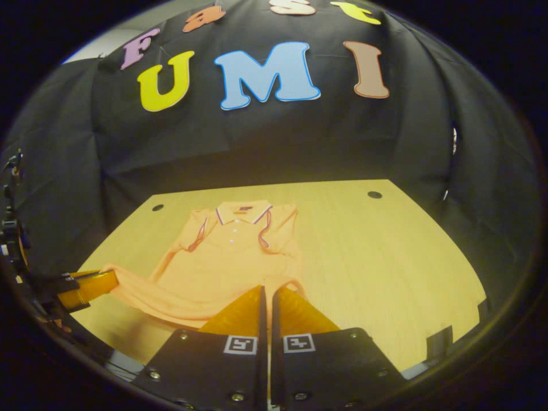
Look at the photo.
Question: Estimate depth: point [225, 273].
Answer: about 0.354 metres

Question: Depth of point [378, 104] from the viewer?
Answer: about 0.482 metres

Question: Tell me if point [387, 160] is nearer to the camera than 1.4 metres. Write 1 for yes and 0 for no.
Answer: 1

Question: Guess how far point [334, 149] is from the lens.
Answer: about 0.621 metres

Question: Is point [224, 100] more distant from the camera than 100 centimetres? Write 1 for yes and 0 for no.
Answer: 0

